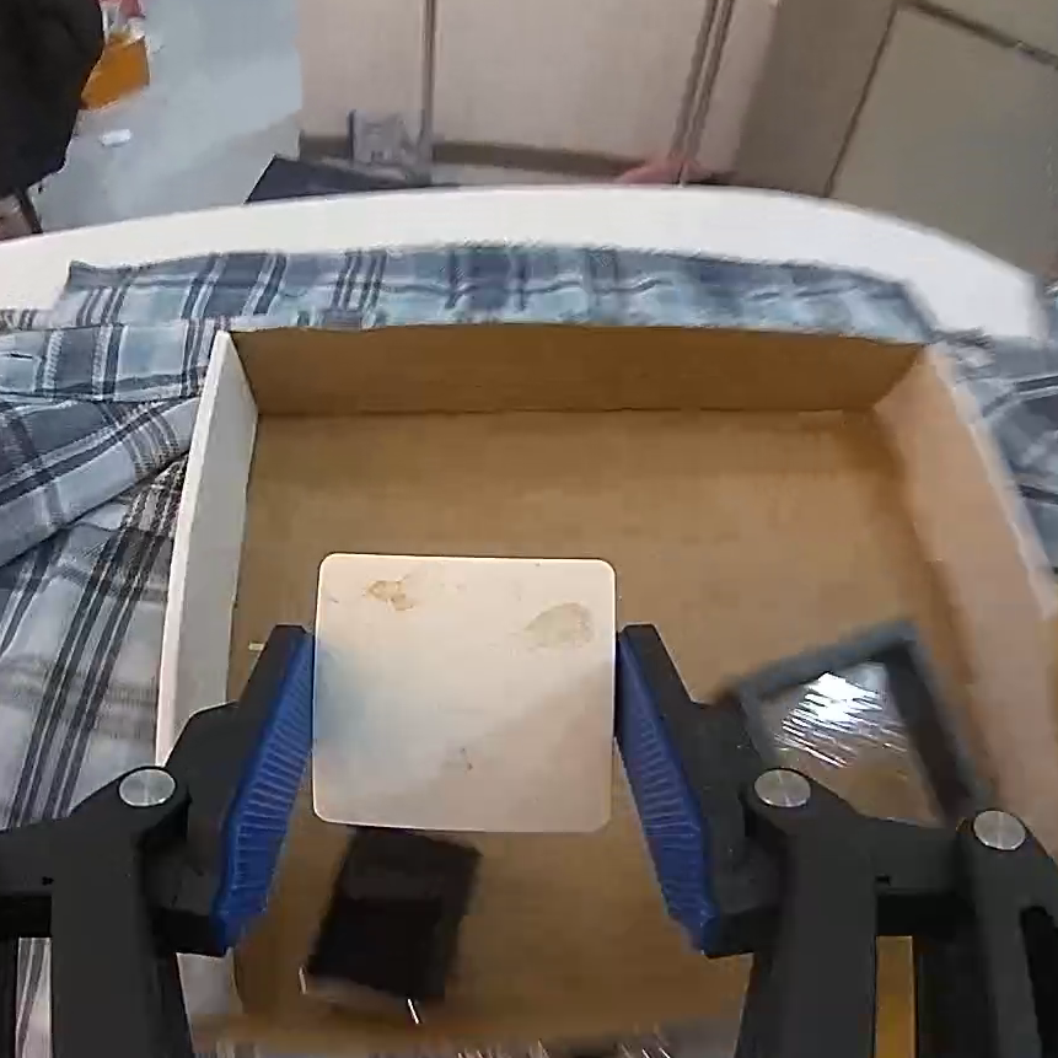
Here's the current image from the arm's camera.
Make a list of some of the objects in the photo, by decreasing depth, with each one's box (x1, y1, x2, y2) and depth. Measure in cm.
- orange box: [82, 29, 151, 109], 171.9 cm
- black square object: [732, 622, 994, 822], 16.8 cm
- black square object: [304, 828, 479, 1008], 13.2 cm

